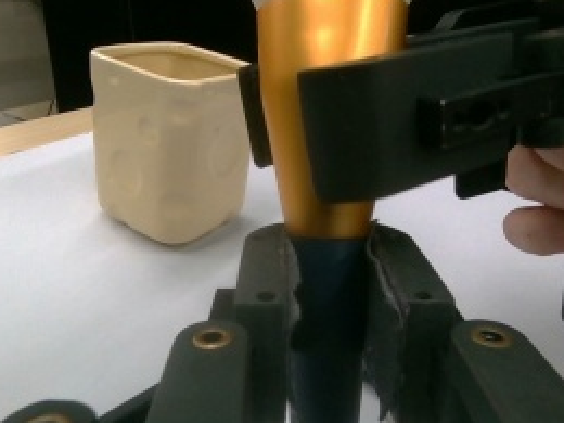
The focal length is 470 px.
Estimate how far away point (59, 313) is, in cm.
23.9
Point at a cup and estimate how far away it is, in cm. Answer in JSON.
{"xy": [172, 150], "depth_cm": 26.3}
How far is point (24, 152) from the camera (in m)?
0.38
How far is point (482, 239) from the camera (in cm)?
38.3
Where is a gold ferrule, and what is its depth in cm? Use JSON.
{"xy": [335, 24], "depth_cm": 7.6}
